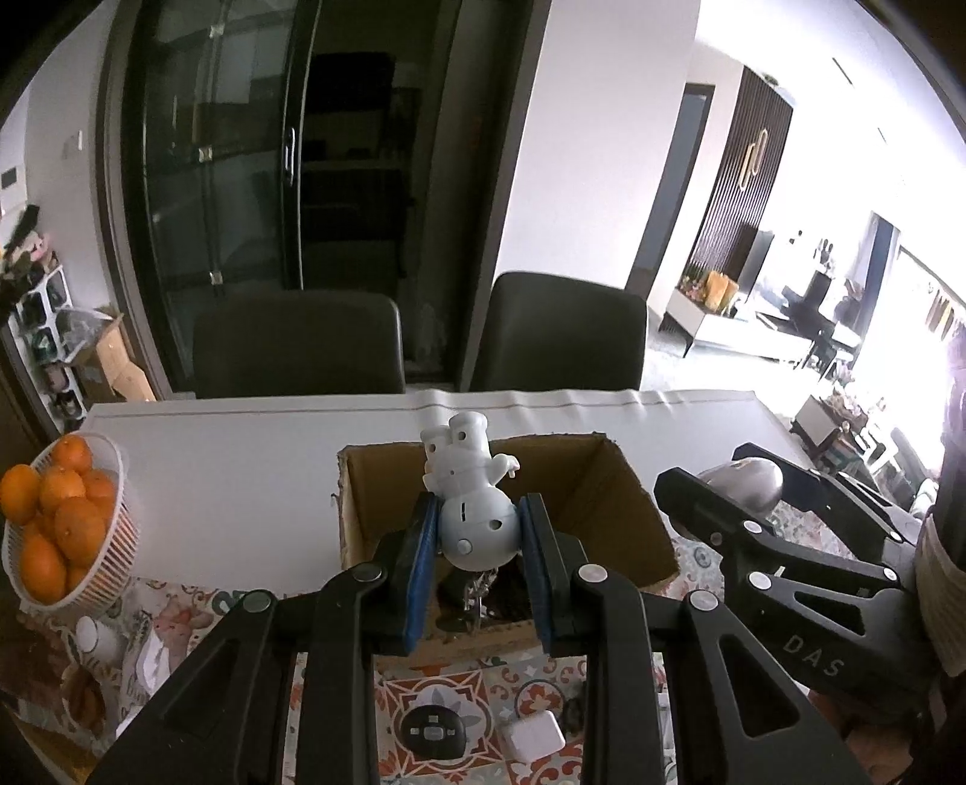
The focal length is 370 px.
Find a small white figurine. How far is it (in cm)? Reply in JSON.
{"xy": [477, 519], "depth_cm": 10.7}
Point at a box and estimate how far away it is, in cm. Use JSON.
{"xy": [595, 497], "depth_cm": 34.5}
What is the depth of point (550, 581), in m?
0.08
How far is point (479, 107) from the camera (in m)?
1.03
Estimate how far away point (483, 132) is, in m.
1.09
